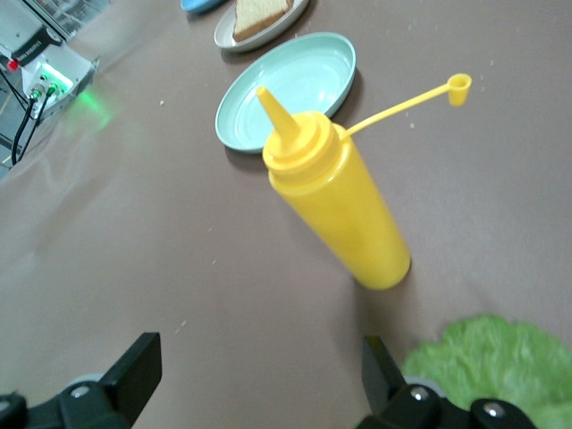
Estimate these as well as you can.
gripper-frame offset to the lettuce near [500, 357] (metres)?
0.137 m right, 0.028 m down and 0.034 m forward from the fingertips.
